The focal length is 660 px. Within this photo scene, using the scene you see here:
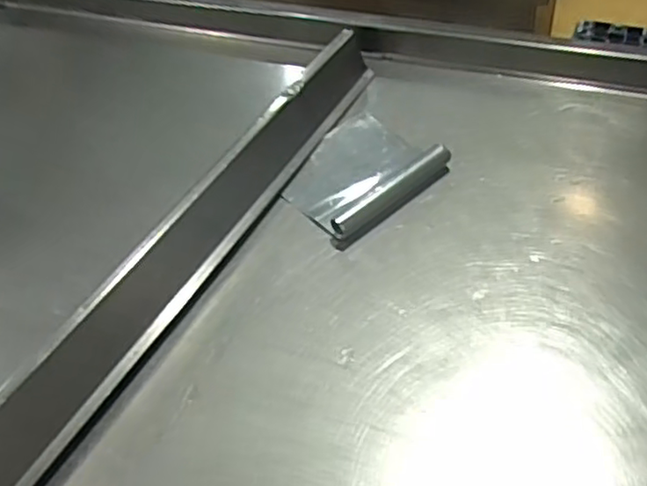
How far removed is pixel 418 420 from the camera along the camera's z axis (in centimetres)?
50.7

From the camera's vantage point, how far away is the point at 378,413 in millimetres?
512

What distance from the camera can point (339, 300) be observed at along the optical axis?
0.594 metres

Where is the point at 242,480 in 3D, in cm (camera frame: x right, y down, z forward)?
(-6.0, 17.6, 49.6)

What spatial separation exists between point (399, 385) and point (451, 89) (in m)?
0.411

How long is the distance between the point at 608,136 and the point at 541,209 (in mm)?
141

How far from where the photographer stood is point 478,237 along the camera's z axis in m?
0.621

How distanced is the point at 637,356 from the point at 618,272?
8.4 cm

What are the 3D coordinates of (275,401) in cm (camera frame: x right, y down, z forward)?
(-3.8, 12.7, 53.5)

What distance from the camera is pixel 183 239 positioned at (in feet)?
2.015

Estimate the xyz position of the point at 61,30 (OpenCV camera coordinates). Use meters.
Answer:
(-0.401, -0.327, 1.043)

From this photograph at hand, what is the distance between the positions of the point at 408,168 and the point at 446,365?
0.236m

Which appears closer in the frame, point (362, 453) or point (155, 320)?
point (362, 453)

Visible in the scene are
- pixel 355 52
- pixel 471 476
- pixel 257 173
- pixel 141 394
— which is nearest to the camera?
pixel 471 476

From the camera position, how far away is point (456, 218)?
642mm

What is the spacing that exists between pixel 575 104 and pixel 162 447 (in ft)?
1.842

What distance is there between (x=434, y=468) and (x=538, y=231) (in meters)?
0.251

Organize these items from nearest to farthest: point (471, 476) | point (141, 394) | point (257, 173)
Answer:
1. point (471, 476)
2. point (141, 394)
3. point (257, 173)

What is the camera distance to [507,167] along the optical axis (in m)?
0.685

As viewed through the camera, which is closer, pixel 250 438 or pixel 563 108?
pixel 250 438

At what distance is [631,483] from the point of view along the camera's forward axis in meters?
0.454

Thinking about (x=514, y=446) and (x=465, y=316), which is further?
(x=465, y=316)

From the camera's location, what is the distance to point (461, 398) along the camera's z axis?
51.4 centimetres
